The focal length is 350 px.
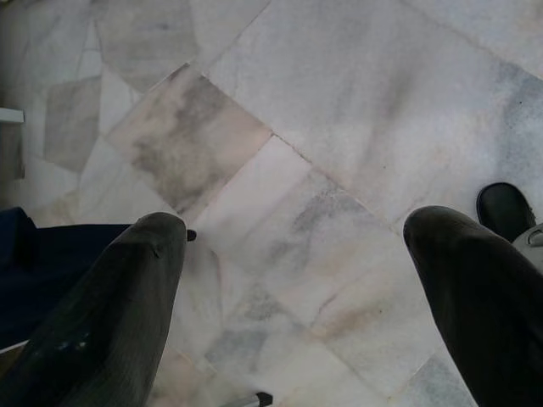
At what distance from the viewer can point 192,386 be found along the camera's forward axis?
33.36 inches

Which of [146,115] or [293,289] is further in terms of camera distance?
[146,115]

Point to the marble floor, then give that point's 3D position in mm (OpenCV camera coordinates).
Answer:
(339, 127), at (122, -144, 643)

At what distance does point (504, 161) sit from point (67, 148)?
1.070 metres

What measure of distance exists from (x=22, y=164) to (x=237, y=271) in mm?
849

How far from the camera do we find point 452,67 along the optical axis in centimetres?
56.6

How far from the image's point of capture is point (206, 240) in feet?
2.589

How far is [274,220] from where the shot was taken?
0.710 m

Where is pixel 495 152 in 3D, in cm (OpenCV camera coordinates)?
(35.5, -8.4, 55.0)

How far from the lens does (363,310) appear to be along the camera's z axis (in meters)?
0.647

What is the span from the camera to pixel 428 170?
0.587 metres

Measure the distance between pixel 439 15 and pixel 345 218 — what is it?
0.379 meters

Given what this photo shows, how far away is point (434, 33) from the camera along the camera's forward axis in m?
0.573

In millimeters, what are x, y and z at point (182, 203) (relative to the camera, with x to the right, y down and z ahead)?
(-218, -2, 812)

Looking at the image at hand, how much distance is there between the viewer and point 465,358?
76 mm

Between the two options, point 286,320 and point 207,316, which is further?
point 207,316

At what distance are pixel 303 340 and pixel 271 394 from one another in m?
0.156
